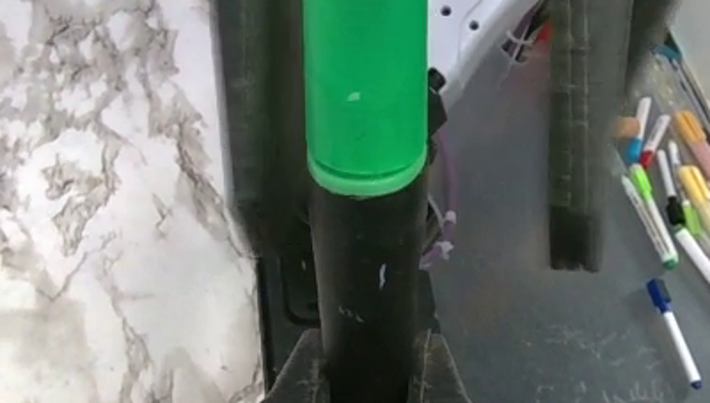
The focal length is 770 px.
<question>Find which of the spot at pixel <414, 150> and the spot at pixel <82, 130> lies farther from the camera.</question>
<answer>the spot at pixel <82, 130></answer>
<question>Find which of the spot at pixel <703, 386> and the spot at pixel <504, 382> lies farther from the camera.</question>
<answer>the spot at pixel <703, 386></answer>
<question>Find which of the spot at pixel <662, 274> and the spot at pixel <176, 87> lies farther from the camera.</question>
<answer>the spot at pixel <662, 274></answer>
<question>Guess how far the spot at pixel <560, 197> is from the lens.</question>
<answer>104 mm</answer>
